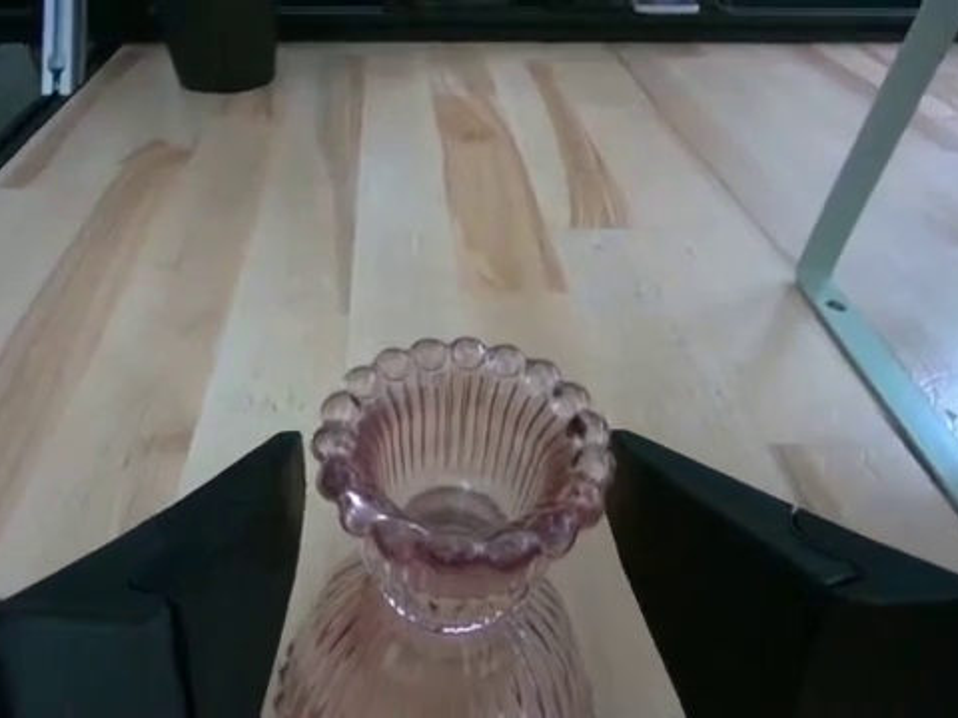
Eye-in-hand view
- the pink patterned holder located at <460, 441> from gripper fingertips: 11 mm.
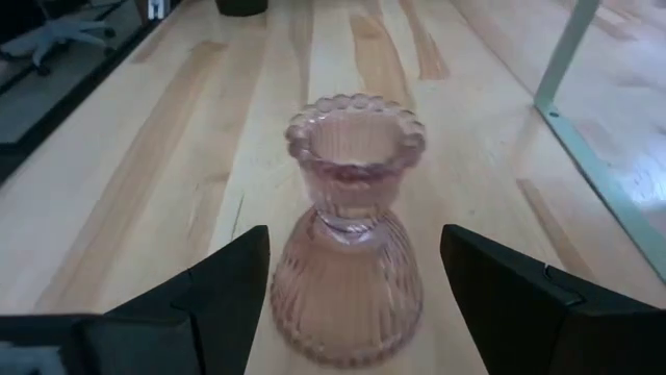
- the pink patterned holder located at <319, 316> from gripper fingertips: 47 mm.
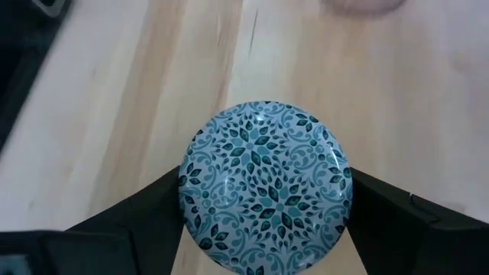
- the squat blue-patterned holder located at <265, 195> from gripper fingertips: 27 mm.
